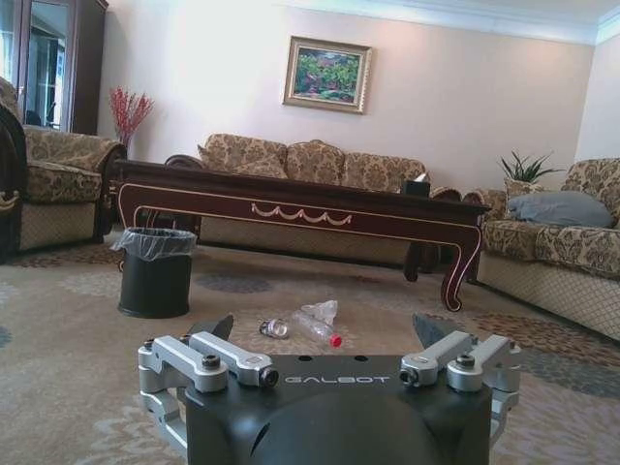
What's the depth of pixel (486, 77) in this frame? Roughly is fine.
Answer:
12 feet
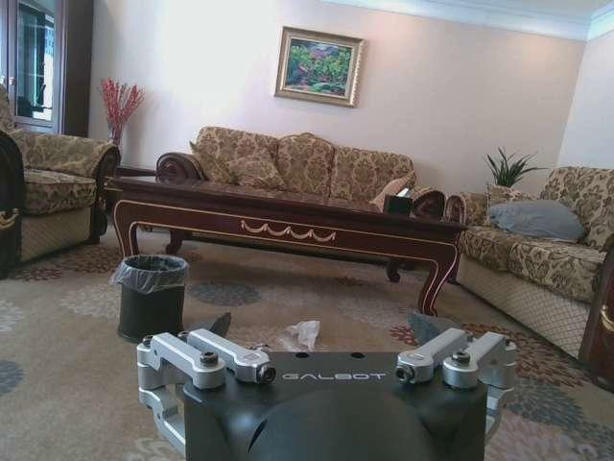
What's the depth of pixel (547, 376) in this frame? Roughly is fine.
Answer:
5 feet
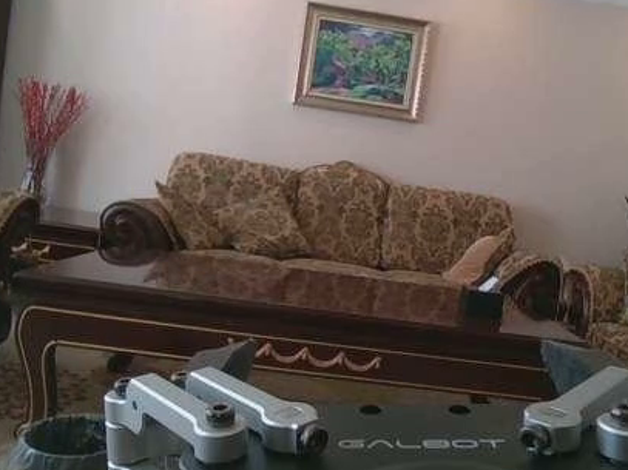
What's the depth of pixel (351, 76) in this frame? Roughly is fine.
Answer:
12 feet
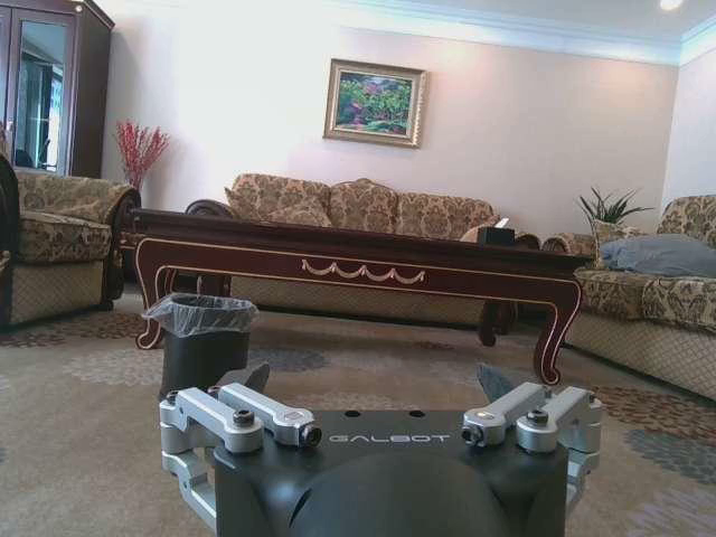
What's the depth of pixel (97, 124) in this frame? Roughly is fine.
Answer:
11 feet
